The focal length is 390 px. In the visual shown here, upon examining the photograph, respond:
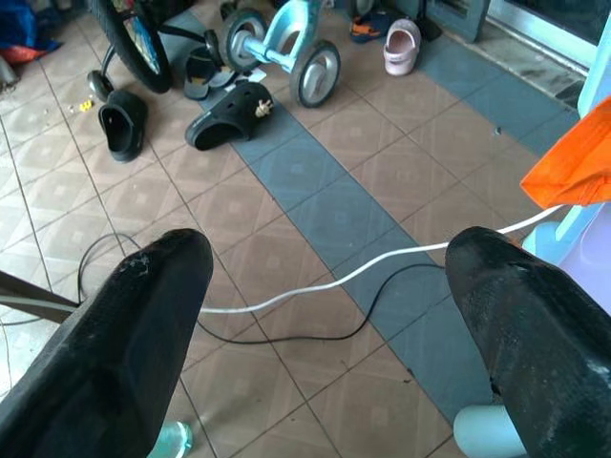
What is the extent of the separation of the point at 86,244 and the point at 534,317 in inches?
43.83

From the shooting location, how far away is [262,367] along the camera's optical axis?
2.637ft

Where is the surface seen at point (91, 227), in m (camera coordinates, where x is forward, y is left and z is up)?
(1.014, 0.574, 0.008)

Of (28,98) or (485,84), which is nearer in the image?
(485,84)

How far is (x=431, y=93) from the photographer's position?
1.050 metres

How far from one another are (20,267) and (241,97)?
2.381 ft

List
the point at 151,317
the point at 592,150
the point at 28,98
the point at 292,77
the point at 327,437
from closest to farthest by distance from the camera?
1. the point at 151,317
2. the point at 592,150
3. the point at 327,437
4. the point at 292,77
5. the point at 28,98

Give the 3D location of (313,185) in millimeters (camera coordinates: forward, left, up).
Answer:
(976, -13, 114)

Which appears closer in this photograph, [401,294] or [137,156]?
[401,294]

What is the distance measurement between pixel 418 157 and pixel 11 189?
1151mm

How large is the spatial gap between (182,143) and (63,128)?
1.385ft

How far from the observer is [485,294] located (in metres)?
0.080

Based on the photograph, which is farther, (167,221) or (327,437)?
(167,221)

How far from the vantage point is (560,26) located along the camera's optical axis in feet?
3.310

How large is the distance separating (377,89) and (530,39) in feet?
1.472

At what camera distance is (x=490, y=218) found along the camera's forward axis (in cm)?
87.3

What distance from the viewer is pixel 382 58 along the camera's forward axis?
113.4 cm

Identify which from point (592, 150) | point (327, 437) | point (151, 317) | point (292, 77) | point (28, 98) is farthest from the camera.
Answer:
point (28, 98)

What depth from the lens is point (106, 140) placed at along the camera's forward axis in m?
1.140

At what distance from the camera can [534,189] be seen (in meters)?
0.241

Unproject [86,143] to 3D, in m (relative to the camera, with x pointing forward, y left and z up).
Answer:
(1.147, 0.665, 0.262)

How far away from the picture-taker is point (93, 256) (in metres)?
0.975

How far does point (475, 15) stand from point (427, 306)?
0.798 meters
